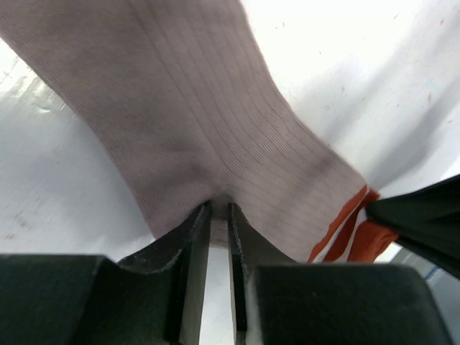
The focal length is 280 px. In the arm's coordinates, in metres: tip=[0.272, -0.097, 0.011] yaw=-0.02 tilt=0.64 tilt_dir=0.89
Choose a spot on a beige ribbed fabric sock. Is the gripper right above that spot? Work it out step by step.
Beige ribbed fabric sock: pixel (168, 79)
Going straight down, the gripper lands at: (215, 205)
Gap right in the image ≈ -0.020 m
Gap up in the image ≈ 0.065 m
Image right, in the arm's axes = (cos(yaw), sin(yaw)) = (cos(-0.02), sin(-0.02)) = (1.000, -0.020)
Image up, in the arm's axes = (-sin(yaw), cos(yaw)) = (0.020, 1.000)
Move = gap right × image right + gap up × image up = -0.020 × (1.000, -0.020) + 0.065 × (0.020, 1.000) = (-0.019, 0.065) m
New position = tip + move = (0.272, -0.097) + (-0.019, 0.065) = (0.253, -0.032) m
Distance to move = √((-0.019)² + 0.065²) = 0.068 m
Lined up (within 0.02 m)? 0.068 ≥ 0.02, so no
